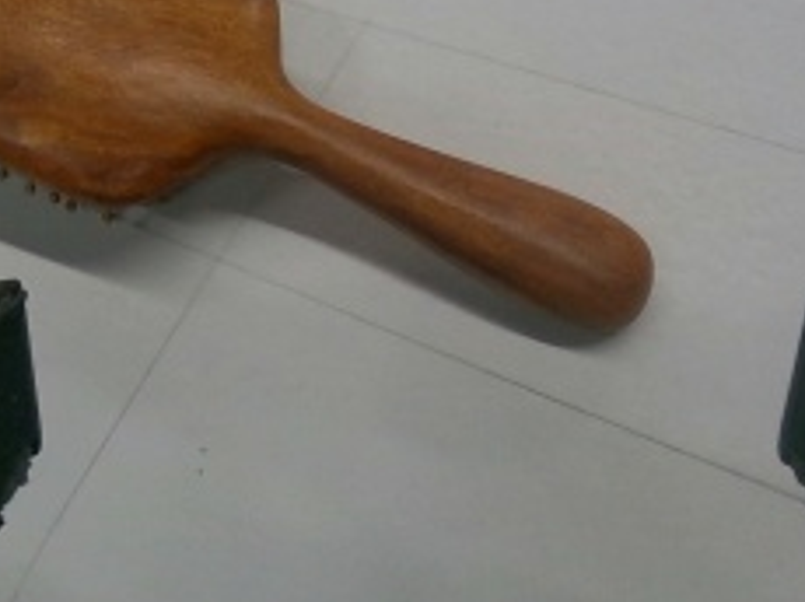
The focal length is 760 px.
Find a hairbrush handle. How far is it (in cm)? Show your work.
Position in the image: (544, 243)
Edge pixels: (281, 112), (644, 294)
Span in pixels = √((644 - 281)² + (294 - 112)²) = 406 px
Physical span ≈ 9.8 cm
Distance = focal length · physical span / span in pixels = 760 · 9.8 / 406 = 18.3 cm
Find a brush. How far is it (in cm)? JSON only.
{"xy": [22, 19], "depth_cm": 19.1}
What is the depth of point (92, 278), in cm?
20.9
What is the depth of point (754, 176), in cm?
20.4
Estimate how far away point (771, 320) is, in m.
0.186
